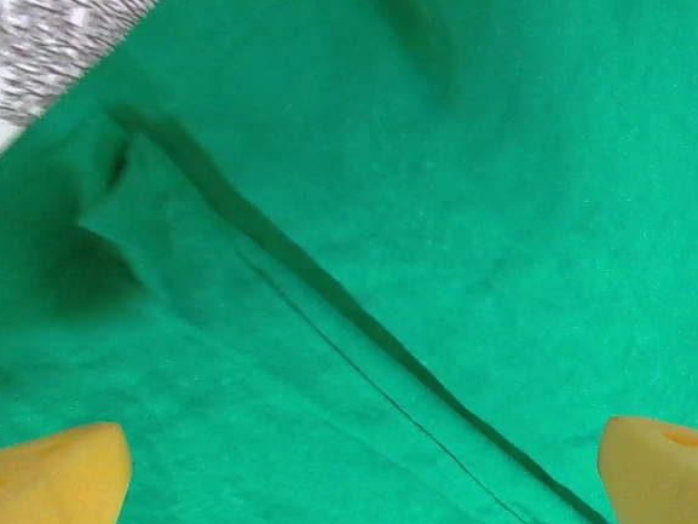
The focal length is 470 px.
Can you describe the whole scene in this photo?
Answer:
Green fabric fills most of the view, with a raised fold and a dark shadow running diagonally across it. Yellow gripper fingertips poke in at the lower left and lower right. A patch of speckled grey and white surface shows in the top left corner.
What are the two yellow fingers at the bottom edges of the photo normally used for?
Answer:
Gripping and holding objects
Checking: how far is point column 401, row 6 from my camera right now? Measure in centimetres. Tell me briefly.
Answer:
The distance between the lens and point column 401, row 6 is 14.7 cm.
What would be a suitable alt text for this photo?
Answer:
A wrist camera looks down at creased green fabric between two yellow gripper fingers.
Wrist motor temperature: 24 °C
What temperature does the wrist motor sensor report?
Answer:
The wrist motor sensor reports 24 °C.
